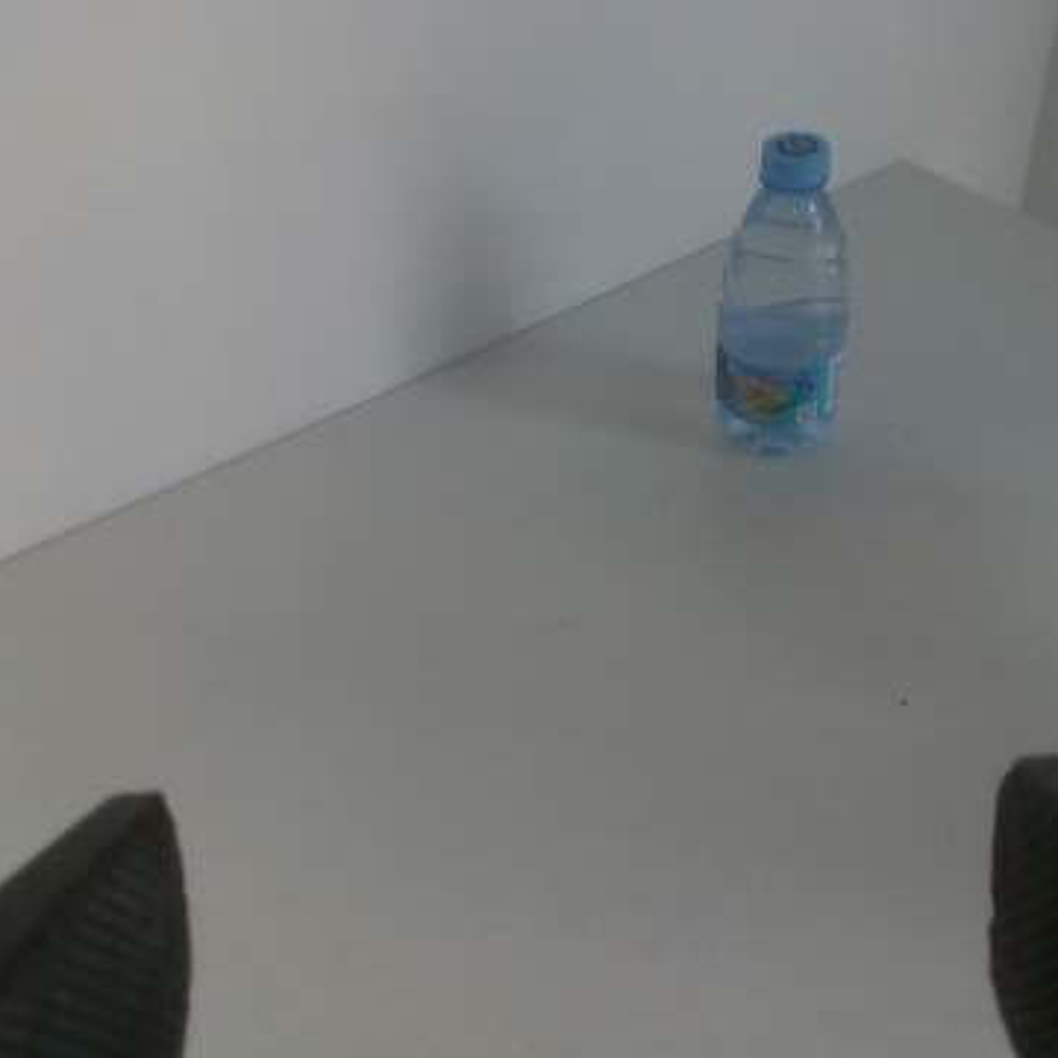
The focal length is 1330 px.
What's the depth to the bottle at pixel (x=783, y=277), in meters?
around 0.638 meters
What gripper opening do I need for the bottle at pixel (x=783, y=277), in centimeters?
around 6.2 centimeters
